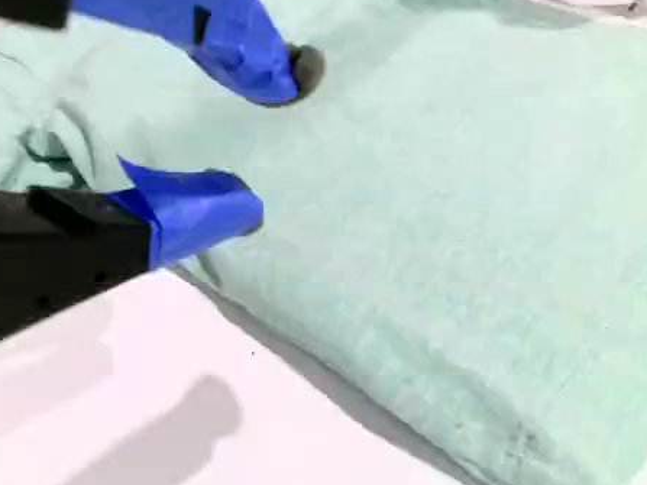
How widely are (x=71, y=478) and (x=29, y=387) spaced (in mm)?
28

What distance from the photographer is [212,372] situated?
0.162 metres

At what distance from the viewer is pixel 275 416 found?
6.08 inches

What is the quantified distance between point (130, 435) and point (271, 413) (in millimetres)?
33

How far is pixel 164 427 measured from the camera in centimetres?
15.0

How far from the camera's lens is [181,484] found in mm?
142

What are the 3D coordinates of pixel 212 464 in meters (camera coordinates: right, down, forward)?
(-0.025, 0.055, 0.145)

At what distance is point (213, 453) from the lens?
0.480 ft

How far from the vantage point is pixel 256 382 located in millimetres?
160

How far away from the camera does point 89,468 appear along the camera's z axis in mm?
143

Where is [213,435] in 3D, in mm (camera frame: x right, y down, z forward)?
(-26, 50, 150)

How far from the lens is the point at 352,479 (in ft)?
0.473

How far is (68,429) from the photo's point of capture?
14.9 cm

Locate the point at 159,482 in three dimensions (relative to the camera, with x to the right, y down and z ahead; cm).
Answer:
(-3.6, 5.9, 14.2)
